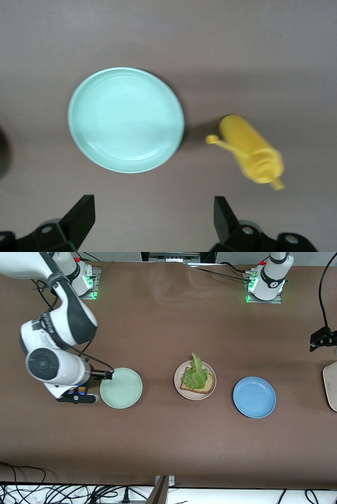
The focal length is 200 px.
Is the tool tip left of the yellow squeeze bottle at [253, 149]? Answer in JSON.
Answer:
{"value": true}
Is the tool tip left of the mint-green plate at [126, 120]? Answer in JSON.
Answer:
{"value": false}
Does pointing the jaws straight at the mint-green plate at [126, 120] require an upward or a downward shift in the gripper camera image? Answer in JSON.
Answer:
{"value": "up"}
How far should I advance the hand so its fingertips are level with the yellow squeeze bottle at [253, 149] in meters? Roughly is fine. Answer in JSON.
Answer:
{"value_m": 0.10}
